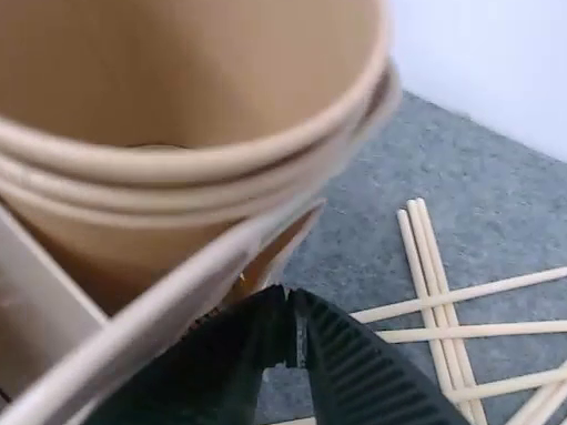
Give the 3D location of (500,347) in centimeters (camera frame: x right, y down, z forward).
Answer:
(12.1, 7.6, 27.9)

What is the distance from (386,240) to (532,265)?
0.10 m

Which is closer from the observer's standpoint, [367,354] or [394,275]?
[367,354]

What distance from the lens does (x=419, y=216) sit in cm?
32.9

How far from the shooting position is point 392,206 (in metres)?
0.33

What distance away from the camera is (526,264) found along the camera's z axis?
1.059ft

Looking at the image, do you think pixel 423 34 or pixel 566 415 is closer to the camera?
pixel 566 415

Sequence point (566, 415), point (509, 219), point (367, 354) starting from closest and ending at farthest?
point (367, 354) < point (566, 415) < point (509, 219)

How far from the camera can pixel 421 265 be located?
30.8 centimetres

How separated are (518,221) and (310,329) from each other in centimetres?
28.1

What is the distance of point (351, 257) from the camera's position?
0.984ft

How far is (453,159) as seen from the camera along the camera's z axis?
37.5 centimetres

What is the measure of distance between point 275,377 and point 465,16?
0.888ft

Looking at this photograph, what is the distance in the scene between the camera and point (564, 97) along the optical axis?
1.160ft

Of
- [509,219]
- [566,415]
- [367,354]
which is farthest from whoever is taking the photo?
[509,219]

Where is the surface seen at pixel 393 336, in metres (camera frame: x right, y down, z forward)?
(0.059, 0.066, 0.269)

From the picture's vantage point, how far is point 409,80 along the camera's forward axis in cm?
39.3

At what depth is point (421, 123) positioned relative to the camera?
39.2cm

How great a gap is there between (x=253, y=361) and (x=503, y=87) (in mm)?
333

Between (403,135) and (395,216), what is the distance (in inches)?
3.25

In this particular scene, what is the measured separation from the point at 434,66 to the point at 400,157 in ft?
0.26

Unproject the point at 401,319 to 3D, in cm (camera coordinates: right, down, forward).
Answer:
(6.5, 5.9, 27.8)

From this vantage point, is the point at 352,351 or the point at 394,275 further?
the point at 394,275
